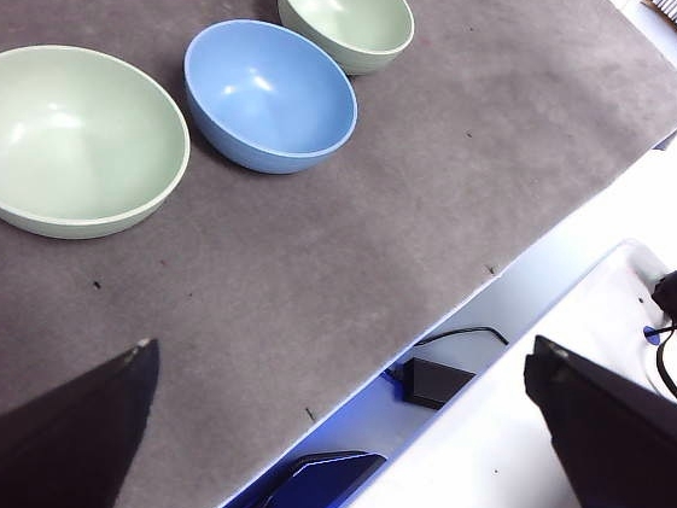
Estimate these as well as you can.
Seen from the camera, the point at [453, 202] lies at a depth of 518 mm.
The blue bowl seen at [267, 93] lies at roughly 476 mm from the camera.
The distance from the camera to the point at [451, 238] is 493 mm.
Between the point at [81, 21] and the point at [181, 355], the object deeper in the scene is the point at [81, 21].
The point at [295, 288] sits 405 mm from the camera.
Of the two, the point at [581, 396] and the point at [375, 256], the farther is the point at [375, 256].
